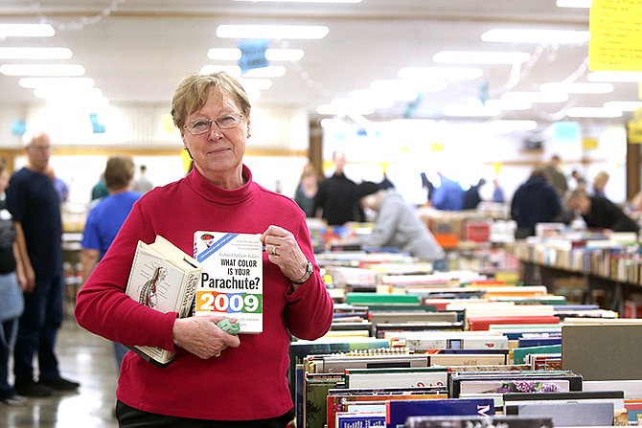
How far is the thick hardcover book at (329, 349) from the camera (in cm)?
275.8
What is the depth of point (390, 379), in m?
2.275
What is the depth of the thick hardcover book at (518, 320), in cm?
323.4
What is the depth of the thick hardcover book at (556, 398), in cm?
195.7
